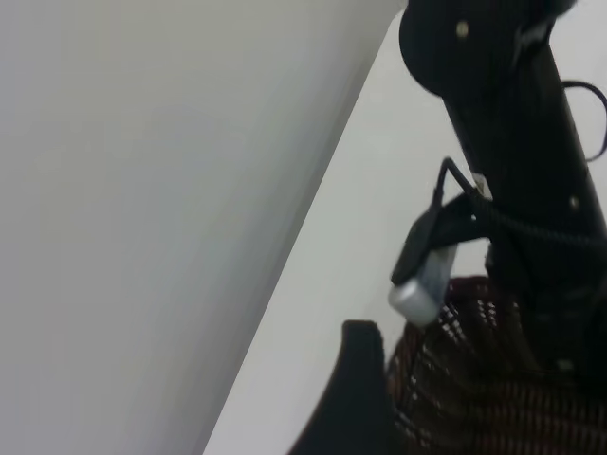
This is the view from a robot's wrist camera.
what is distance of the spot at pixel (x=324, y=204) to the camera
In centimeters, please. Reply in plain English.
The estimated depth of the spot at pixel (x=324, y=204) from the camera is 78.8 cm.
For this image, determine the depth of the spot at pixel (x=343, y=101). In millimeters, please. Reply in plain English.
The spot at pixel (x=343, y=101) is at a depth of 886 mm.
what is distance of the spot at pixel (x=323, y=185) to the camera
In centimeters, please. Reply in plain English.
The spot at pixel (x=323, y=185) appears at a camera distance of 80.9 cm.
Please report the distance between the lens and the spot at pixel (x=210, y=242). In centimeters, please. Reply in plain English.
Seen from the camera, the spot at pixel (x=210, y=242) lies at a depth of 71.0 cm.
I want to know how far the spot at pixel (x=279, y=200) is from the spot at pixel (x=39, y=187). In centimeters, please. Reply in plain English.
The distance separating the spot at pixel (x=279, y=200) and the spot at pixel (x=39, y=187) is roughly 34.3 cm.
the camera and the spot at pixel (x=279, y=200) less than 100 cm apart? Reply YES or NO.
YES
